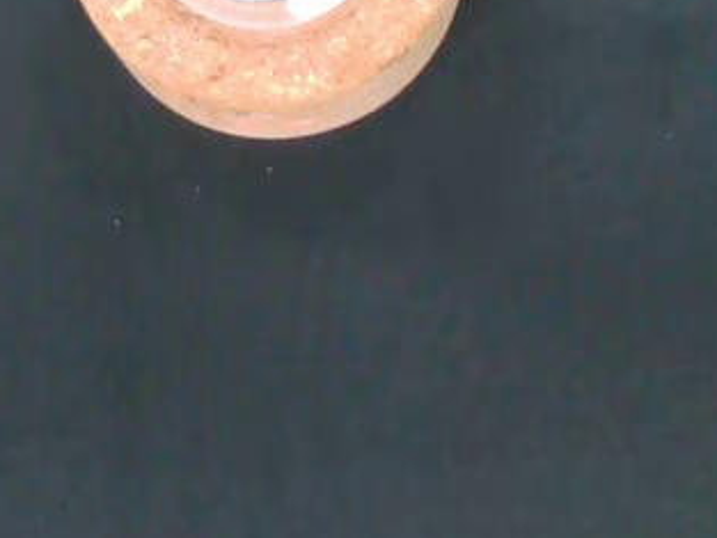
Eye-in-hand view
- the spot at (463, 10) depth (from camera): 0.294 meters.
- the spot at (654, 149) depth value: 0.290 meters.
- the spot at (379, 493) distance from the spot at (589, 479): 0.041 meters.
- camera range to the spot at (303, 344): 0.287 meters.
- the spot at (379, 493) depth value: 0.283 meters.
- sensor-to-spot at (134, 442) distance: 0.285 meters.
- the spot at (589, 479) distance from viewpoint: 0.282 meters.
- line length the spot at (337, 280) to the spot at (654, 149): 0.069 meters.
